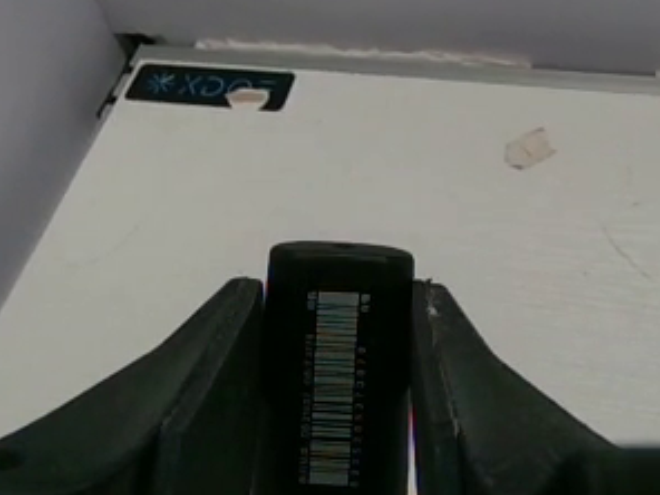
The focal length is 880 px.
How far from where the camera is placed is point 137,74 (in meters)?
0.588

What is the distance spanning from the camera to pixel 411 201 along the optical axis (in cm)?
48.5

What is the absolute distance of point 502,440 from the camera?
8.1 centimetres

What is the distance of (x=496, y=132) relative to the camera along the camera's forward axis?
50.3cm

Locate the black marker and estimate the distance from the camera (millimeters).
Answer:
(331,429), 138 millimeters

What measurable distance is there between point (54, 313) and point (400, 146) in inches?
8.43

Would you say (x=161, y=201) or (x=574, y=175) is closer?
(x=574, y=175)

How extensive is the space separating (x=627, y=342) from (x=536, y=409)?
1.128 feet

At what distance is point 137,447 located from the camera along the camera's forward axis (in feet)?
0.257

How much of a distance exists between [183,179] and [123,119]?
7.4cm

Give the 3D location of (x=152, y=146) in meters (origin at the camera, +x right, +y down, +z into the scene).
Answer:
(-0.110, -0.063, 0.546)

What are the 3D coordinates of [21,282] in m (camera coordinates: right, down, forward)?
(-0.173, 0.019, 0.500)

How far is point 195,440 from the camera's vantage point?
8.9 cm

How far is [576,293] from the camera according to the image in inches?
17.01

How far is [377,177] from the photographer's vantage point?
499 millimetres

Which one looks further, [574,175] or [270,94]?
[270,94]

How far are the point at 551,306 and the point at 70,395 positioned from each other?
245 mm

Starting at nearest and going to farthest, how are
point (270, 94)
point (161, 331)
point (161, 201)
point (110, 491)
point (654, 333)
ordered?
1. point (110, 491)
2. point (654, 333)
3. point (161, 331)
4. point (161, 201)
5. point (270, 94)
